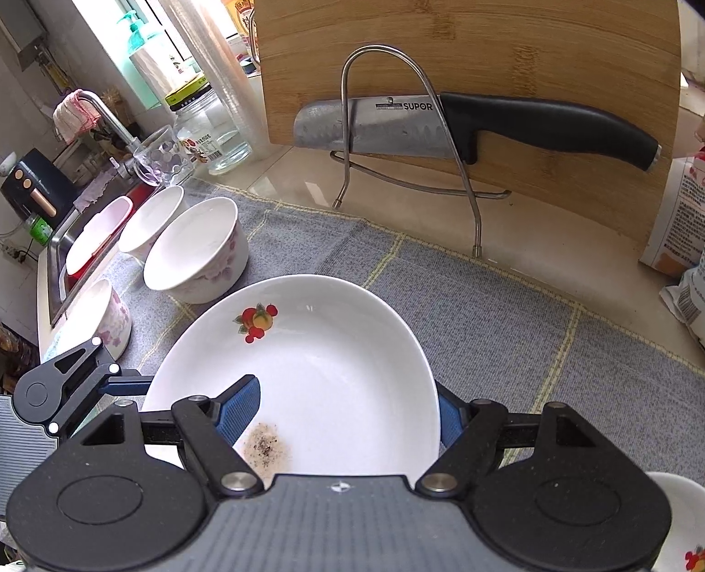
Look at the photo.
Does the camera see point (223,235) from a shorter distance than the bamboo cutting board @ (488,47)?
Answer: No.
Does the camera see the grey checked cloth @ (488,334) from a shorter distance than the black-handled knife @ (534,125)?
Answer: No.
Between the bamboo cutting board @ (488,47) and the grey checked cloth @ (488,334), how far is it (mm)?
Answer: ~179 mm.
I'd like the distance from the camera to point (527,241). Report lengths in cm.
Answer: ~23 cm.
